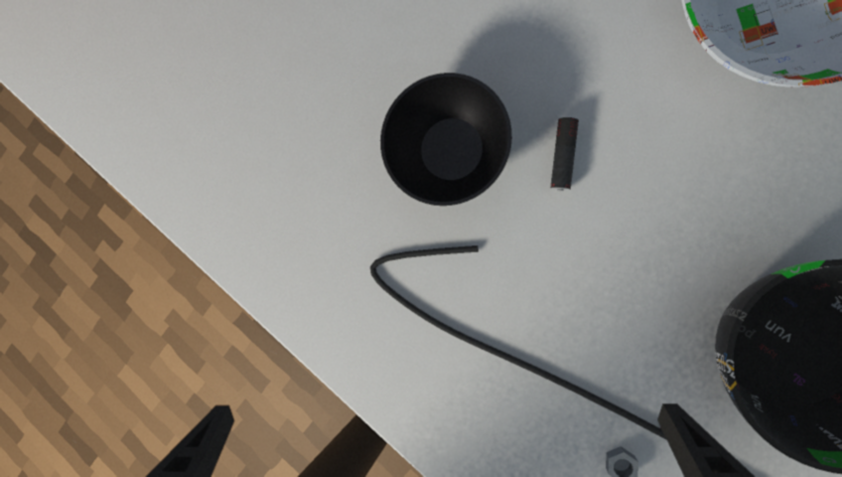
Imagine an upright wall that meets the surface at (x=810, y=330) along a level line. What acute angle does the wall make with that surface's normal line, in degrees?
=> 0°
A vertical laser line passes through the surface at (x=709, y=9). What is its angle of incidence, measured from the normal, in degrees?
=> 40°
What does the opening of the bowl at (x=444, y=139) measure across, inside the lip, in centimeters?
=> 8.7cm
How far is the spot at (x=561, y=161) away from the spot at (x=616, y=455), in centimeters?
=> 20.8cm
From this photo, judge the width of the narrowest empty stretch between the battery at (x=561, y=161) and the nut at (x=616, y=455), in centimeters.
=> 18.6cm
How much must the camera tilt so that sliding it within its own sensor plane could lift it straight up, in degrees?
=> 78°
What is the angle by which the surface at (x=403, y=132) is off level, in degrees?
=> 57°
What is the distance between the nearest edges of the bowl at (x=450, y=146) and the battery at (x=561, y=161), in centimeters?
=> 3.8cm
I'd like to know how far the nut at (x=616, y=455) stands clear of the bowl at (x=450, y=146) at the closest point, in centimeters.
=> 20.3cm
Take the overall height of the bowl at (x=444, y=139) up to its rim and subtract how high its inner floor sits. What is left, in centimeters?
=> 3.5cm
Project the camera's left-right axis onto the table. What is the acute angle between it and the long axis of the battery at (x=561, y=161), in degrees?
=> 84°
